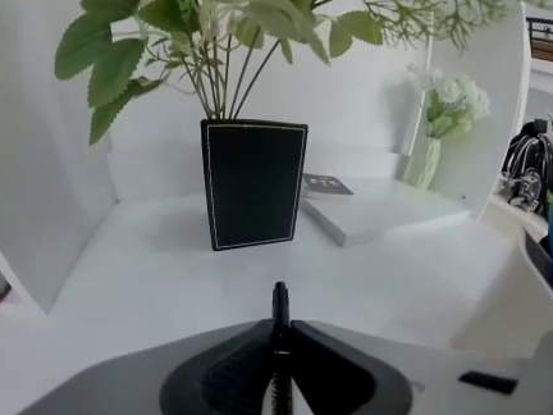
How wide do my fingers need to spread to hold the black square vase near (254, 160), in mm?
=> About 84 mm
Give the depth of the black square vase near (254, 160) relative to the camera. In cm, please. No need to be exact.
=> About 15 cm
